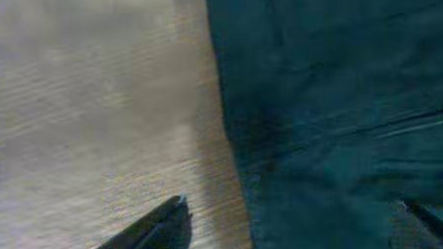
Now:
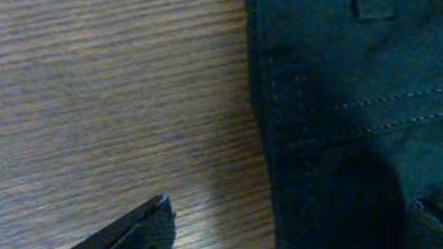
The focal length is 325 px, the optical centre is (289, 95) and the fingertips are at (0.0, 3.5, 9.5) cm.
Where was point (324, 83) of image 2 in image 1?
[270, 114]
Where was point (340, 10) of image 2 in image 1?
[276, 67]
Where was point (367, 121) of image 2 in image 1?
[303, 136]
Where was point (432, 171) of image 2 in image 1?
[355, 166]
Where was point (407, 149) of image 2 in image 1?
[335, 153]
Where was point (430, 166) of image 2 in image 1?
[353, 163]
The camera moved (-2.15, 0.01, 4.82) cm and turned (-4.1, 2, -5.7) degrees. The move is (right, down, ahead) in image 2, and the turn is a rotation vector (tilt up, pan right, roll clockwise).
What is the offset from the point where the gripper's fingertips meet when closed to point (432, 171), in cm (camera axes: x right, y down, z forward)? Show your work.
Match in image 1: (355, 166)
Lens distortion: small
Without the rotation = (355, 166) rotated by (4.1, -2, 5.7) degrees = (336, 147)
Shift in x = 336 - 432 = -96 px
Pixels from centre = 336 - 289 = 47 px
Depth = (focal length * move right - pixels from centre * move ahead) / shift = (325 * (-2.15) - 47 * 4.82) / (-96) = (-698.75 - 226.54) / (-96) = -925.29 / (-96) = 9.6 cm
Right of the camera = (x - centre x) * depth / focal length = (432 - 289) * 9.6 / 325 = 4.2 cm
Down from the camera = (y - centre y) * depth / focal length = (171 - 95) * 9.6 / 325 = 2.2 cm
Offset = (right, down, depth) - fingertips = (4.2, 2.2, 9.6) - (0.0, 3.5, 9.5) = (4.2, -1.3, 0.1) cm
Between the fingers? maybe
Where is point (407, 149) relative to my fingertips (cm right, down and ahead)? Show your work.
Match in image 1: (335, 153)
Lens distortion: small
Without the rotation = (335, 153) rotated by (4.1, -2, 5.7) degrees = (318, 133)
Shift in x = 318 - 407 = -89 px
Pixels from centre = 318 - 289 = 29 px
Depth = (focal length * move right - pixels from centre * move ahead) / shift = (325 * (-2.15) - 29 * 4.82) / (-89) = (-698.75 - 139.78) / (-89) = -838.53 / (-89) = 9.4 cm
Right of the camera = (x - centre x) * depth / focal length = (407 - 289) * 9.4 / 325 = 3.4 cm
Down from the camera = (y - centre y) * depth / focal length = (149 - 95) * 9.4 / 325 = 1.6 cm
Offset = (right, down, depth) - fingertips = (3.4, 1.6, 9.4) - (0.0, 3.5, 9.5) = (3.4, -1.9, -0.1) cm
Between the fingers? maybe
